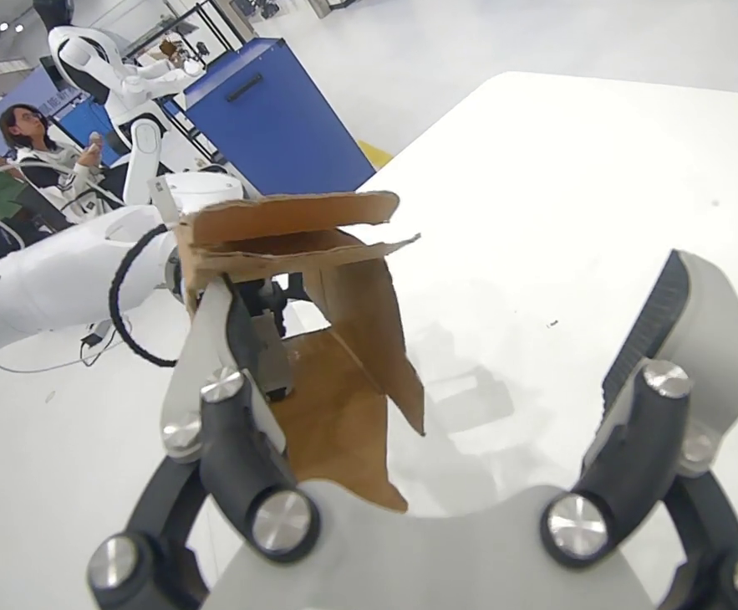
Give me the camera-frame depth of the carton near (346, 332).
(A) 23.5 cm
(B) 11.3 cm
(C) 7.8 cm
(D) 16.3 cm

(A) 23.5 cm

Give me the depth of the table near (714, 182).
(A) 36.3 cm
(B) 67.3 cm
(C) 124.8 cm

(A) 36.3 cm

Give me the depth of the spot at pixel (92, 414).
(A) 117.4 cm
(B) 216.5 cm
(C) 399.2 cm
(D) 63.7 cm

(B) 216.5 cm

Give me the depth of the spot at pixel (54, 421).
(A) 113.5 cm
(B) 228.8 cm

(B) 228.8 cm

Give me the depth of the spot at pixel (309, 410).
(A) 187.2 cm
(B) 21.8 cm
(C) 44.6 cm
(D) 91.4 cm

(B) 21.8 cm

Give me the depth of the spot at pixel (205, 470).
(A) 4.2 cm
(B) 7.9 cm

(B) 7.9 cm

